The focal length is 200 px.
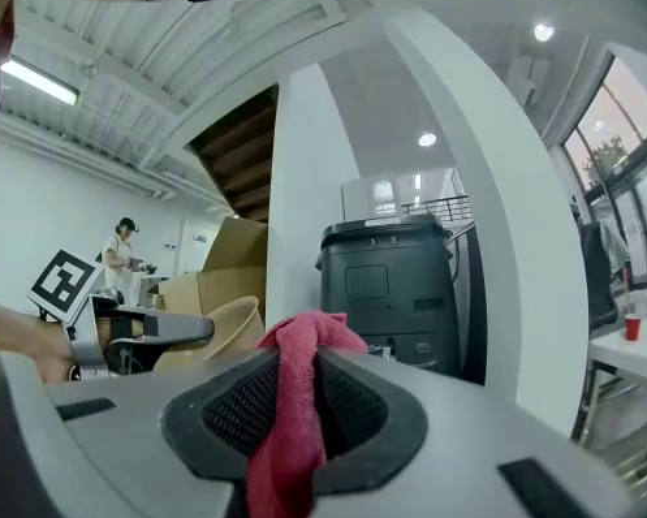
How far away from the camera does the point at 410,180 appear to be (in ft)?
16.329

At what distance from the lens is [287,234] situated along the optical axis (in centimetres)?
91.7

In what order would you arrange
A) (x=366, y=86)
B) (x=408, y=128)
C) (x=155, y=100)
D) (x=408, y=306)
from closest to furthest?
(x=408, y=306)
(x=155, y=100)
(x=366, y=86)
(x=408, y=128)

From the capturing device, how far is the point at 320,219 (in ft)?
4.438

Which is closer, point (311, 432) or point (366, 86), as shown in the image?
point (311, 432)

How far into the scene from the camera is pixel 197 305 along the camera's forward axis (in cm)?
71.0

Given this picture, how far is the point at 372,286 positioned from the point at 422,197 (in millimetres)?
5505

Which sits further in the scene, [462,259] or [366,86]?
[366,86]

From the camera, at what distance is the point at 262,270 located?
1086 millimetres

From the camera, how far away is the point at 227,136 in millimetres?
1740

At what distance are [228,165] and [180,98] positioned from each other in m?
0.941

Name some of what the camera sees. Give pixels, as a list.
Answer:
- bowl (224,329)
- red cloth (287,471)

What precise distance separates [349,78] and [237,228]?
10.482ft

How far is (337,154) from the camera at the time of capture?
2116 mm

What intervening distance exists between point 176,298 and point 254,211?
1.978 metres

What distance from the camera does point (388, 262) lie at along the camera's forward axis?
0.722m

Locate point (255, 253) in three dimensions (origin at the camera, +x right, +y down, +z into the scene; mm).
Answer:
(-344, -29, 960)

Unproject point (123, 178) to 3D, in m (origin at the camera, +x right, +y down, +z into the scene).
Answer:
(-3.084, -1.236, 1.991)
